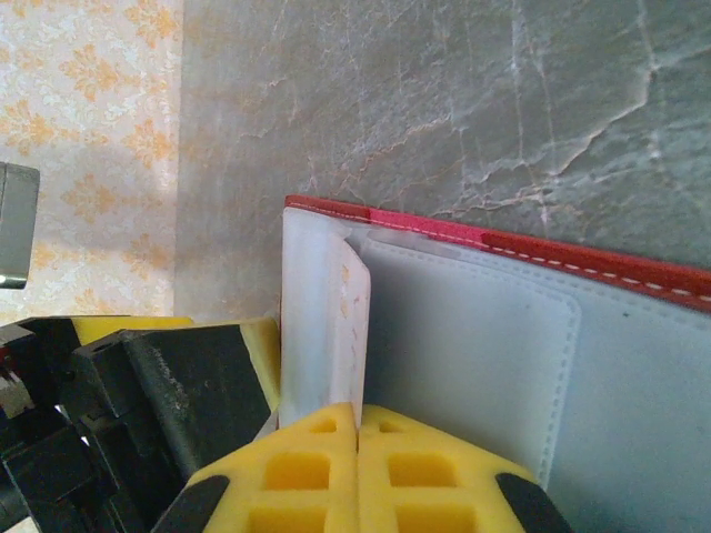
Operator: For my depth test, please say which of the spot at column 18, row 429 and the spot at column 210, row 69 is the farther object. Return JSON.
Robot: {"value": "spot at column 210, row 69"}
Operator: Depth reading at the spot at column 279, row 83 in millimeters? Return JSON.
Robot: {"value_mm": 195}
Operator: From where this photo was taken, how far away is the spot at column 306, row 136 in millimeters? Return JSON.
Robot: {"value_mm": 167}
Operator: Please tell me the depth of the spot at column 328, row 84 as seen from the camera. [millimeters] Return JSON.
Robot: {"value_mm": 149}
Operator: Give me the range from the camera to the spot at column 422, row 432. [millimeters] Return JSON.
Robot: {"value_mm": 77}
Operator: What's the distance to the spot at column 77, row 215 from the camera position in millimeters? Return JSON.
Robot: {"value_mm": 514}
Operator: What's the straight distance from the spot at column 328, row 84 over to the spot at column 210, row 69 in millimeters? Return JSON.
Robot: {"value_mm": 244}
